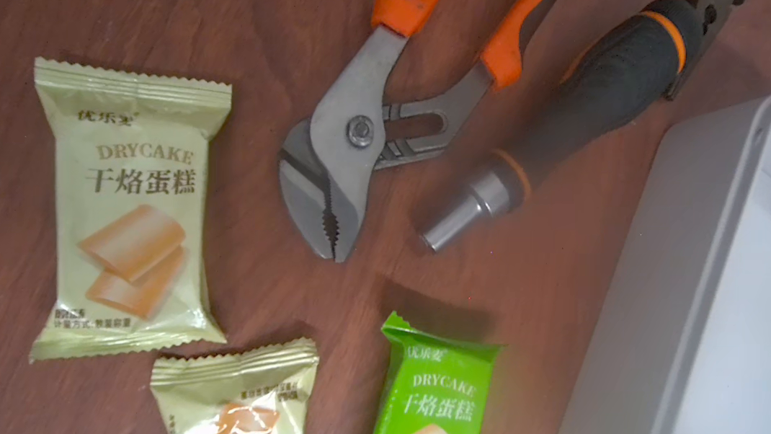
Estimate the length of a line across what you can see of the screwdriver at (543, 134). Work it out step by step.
Physical span ≈ 13.7 cm
Opposite edges: (449, 207), (697, 16)
Span in pixels = √((697 − 449)² + (207 − 16)²) = 313 px
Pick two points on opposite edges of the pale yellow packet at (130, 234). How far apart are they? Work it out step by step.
Physical span ≈ 8.4 cm
Opposite edges: (128, 351), (133, 73)
Span in pixels = √((133 − 128)² + (351 − 73)²) = 278 px
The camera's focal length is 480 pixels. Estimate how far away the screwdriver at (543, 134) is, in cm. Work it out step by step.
Depth = focal length × physical span / span in pixels = 480 × 13.7 / 313 = 21.0 cm
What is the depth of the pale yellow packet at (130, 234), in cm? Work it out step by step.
Depth = focal length × physical span / span in pixels = 480 × 8.4 / 278 = 14.5 cm
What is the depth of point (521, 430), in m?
0.22
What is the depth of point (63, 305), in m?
0.14
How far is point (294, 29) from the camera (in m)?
0.18
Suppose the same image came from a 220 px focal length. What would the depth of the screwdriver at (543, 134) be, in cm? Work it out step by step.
Depth = focal length × physical span / span in pixels = 220 × 13.7 / 313 = 9.6 cm
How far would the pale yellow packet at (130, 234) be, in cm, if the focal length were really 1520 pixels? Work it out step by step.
Depth = focal length × physical span / span in pixels = 1520 × 8.4 / 278 = 45.9 cm
